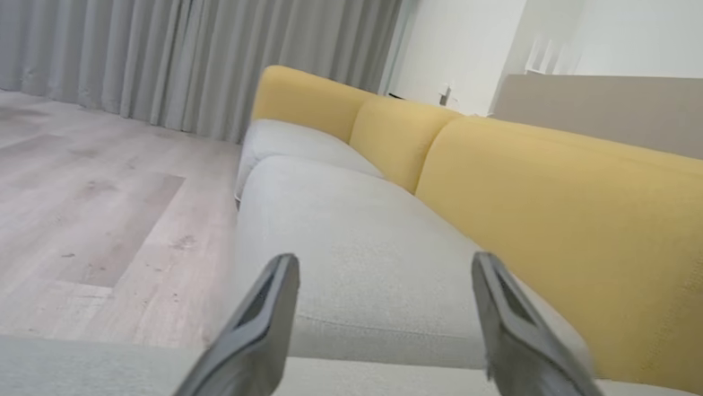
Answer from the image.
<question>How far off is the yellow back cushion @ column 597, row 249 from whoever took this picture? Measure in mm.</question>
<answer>772 millimetres.</answer>
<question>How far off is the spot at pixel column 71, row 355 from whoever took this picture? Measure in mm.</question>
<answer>323 millimetres.</answer>
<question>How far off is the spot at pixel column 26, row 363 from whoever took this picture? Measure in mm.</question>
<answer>300 millimetres.</answer>
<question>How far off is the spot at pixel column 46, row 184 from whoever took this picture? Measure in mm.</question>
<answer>1623 millimetres.</answer>
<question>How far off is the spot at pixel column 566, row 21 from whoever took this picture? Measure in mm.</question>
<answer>1825 millimetres.</answer>
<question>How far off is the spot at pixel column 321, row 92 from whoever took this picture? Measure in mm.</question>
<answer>2715 millimetres.</answer>
